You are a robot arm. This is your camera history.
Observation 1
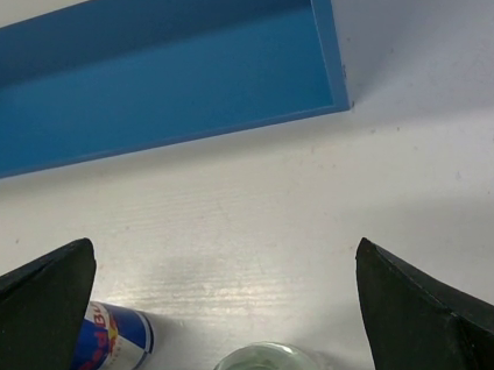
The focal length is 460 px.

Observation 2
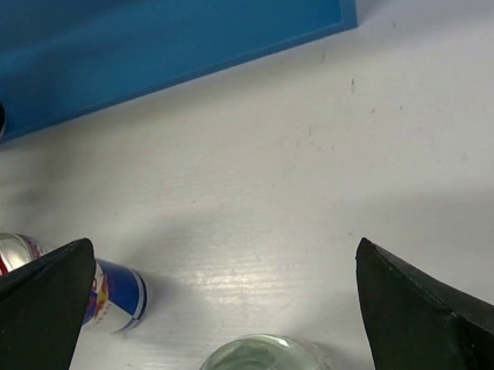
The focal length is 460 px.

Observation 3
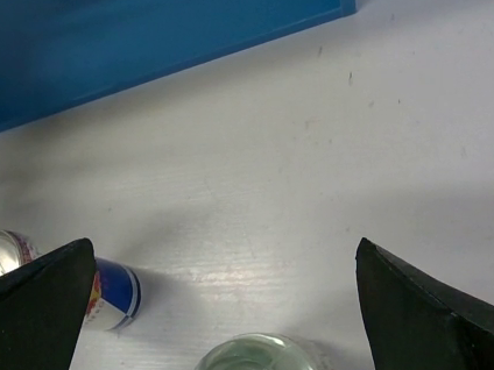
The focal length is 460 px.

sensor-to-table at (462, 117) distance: 33.1 cm
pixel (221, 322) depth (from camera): 33.2 cm
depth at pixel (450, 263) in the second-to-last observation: 30.9 cm
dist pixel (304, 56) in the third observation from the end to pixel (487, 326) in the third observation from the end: 36.3 cm
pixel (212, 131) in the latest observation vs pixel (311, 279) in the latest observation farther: pixel (212, 131) in the latest observation
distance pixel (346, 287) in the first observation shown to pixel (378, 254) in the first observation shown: 22.7 cm
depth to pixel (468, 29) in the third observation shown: 35.0 cm
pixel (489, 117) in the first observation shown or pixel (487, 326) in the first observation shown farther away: pixel (489, 117) in the first observation shown
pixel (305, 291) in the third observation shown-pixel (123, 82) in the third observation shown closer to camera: pixel (305, 291) in the third observation shown
